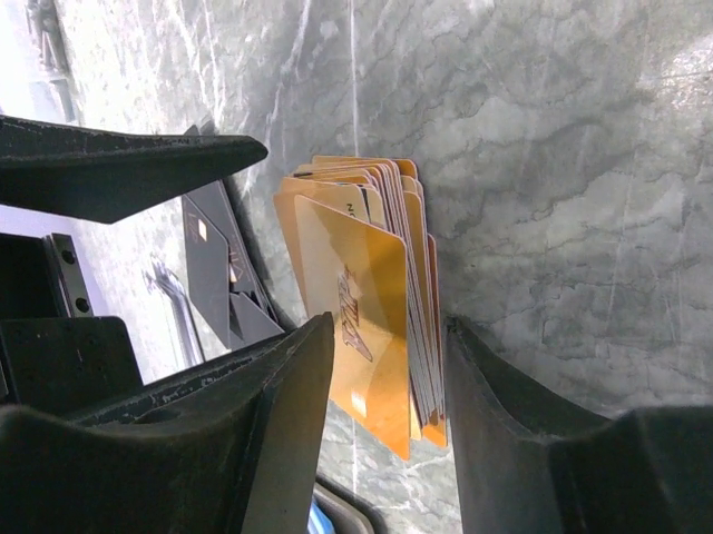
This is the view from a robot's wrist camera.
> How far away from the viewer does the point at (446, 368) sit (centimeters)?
14.4 cm.
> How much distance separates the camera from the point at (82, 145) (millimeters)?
157 mm.
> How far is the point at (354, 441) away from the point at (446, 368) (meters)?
0.112 m.
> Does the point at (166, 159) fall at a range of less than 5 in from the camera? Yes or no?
No.
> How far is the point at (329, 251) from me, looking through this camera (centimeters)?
15.3 cm.
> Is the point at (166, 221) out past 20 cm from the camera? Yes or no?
Yes.
